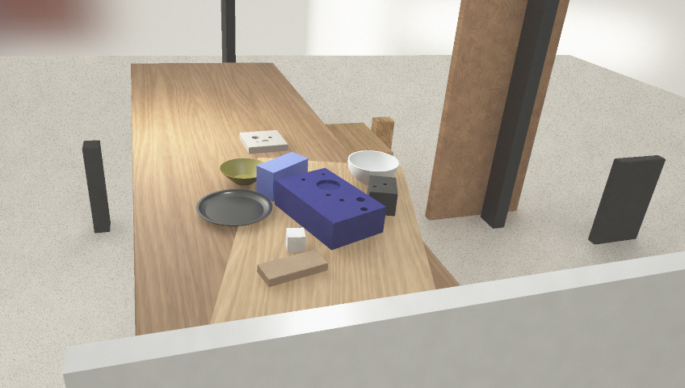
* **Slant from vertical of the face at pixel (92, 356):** 90°
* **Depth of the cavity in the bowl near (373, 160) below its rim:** 4.7cm
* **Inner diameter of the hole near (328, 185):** 4.7cm
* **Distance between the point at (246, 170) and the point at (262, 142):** 15.5cm
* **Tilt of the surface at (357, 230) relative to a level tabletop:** 90°
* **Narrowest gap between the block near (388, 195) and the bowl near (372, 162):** 2.1cm
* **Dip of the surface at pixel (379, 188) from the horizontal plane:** 1°
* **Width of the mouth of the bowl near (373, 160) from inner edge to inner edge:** 10.6cm
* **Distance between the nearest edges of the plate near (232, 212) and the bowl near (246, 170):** 1.9cm
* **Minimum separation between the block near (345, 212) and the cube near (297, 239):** 2.9cm
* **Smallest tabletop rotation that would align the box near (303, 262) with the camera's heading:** 56°
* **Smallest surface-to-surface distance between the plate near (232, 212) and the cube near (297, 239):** 7.6cm
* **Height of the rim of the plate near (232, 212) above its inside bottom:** 0.8cm
